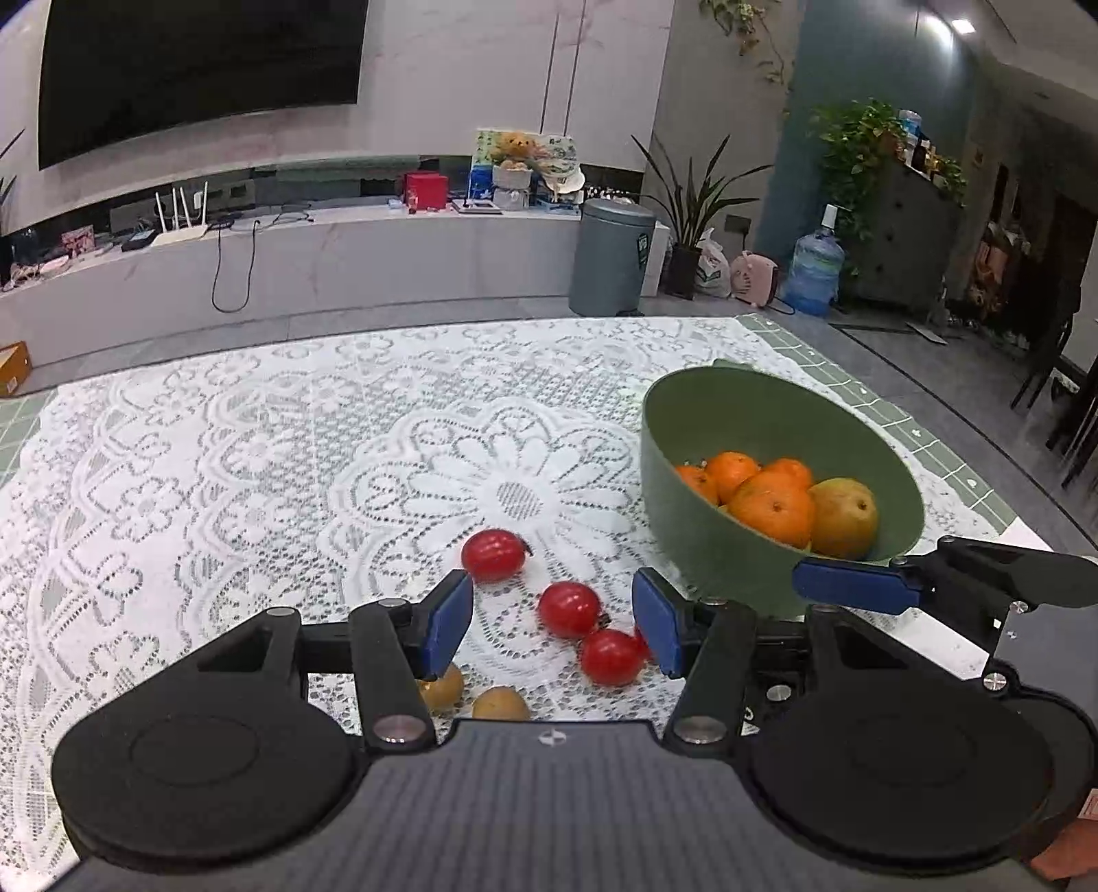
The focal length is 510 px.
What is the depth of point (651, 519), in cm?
30.1
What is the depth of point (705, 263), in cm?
208.4
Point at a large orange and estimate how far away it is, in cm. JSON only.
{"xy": [772, 503], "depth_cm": 22.9}
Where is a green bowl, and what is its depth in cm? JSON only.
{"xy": [699, 413], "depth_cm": 37.1}
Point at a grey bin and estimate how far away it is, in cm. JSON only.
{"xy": [615, 233], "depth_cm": 155.0}
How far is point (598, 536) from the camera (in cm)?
32.7
